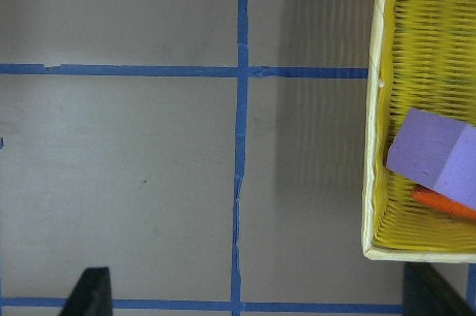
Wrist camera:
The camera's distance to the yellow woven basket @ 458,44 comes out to 0.444 m.
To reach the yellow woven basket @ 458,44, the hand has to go right.
